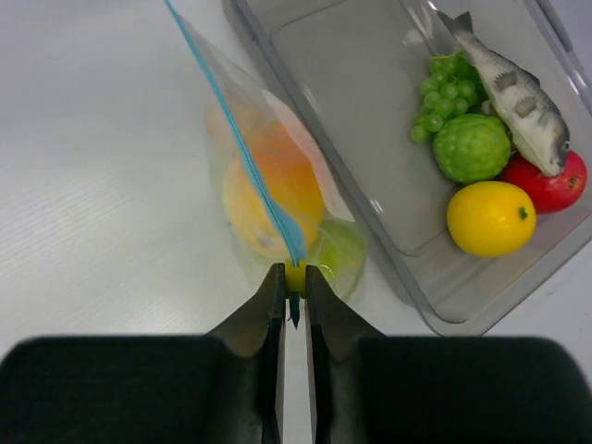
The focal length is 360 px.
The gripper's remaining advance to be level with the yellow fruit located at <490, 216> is 0.147 m.
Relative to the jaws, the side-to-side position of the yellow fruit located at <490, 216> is 0.186 m to the right.
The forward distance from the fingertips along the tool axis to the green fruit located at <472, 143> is 0.211 m.
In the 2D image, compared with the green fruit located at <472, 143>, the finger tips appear lower.
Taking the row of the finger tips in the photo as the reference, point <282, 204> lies above it.
